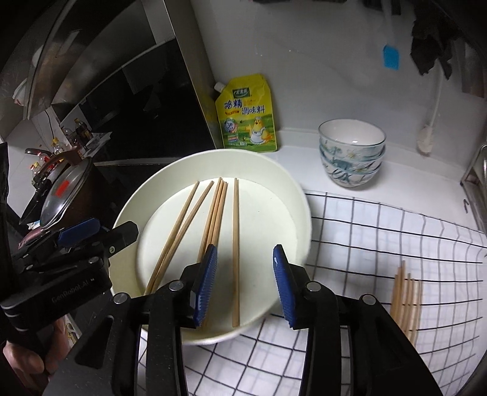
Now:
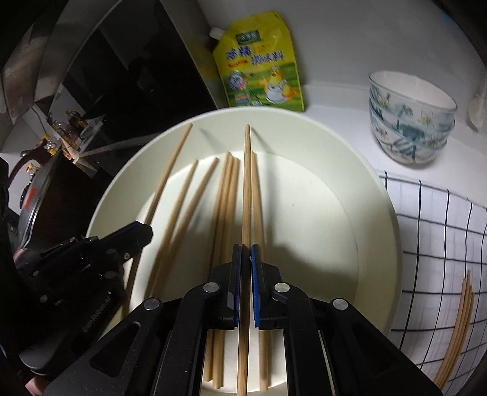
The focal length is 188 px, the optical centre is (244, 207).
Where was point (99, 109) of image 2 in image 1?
[117, 128]
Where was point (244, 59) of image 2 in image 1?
[236, 109]
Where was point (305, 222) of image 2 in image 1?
[264, 222]
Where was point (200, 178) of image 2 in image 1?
[199, 194]
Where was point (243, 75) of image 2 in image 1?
[235, 121]
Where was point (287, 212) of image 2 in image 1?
[254, 216]
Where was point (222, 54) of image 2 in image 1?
[222, 104]
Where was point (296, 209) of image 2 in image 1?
[260, 214]
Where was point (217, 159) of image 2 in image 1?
[212, 182]
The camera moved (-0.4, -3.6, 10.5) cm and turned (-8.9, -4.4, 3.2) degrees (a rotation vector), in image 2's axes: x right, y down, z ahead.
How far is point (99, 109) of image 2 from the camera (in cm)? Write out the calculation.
Match in image 1: (117, 128)
Lens distortion: too large to triangulate
Depth by eye ≈ 31.2 cm
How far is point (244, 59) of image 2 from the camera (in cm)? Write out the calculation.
Match in image 1: (236, 109)
Lens distortion: too large to triangulate
Depth by eye ≈ 22.0 cm
